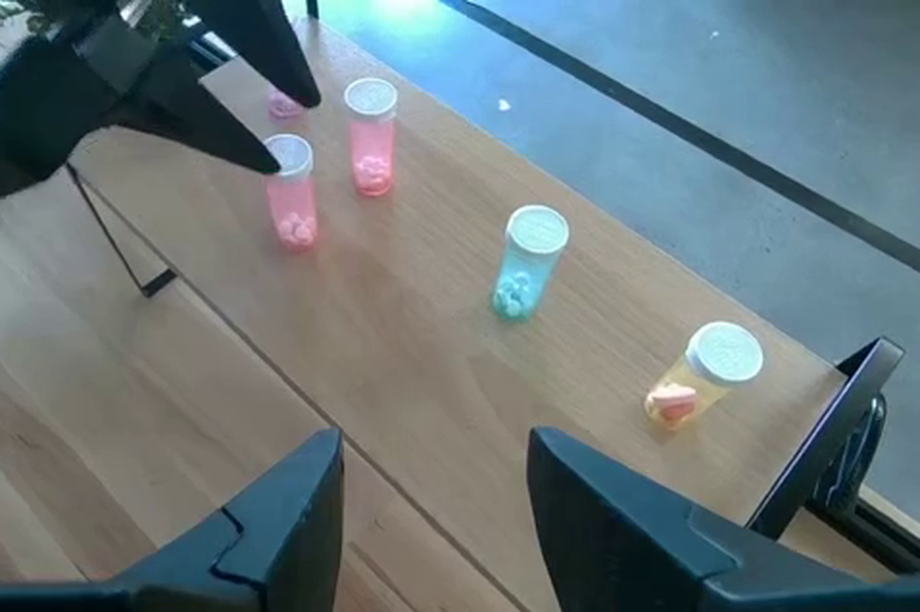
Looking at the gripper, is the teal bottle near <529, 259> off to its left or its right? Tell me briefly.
I'd say right.
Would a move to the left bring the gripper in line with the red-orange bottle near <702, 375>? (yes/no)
No
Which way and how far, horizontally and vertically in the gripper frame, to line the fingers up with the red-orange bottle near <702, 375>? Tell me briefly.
It's 114 millimeters right and 41 millimeters down.
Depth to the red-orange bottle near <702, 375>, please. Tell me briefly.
Looks like 247 millimeters.
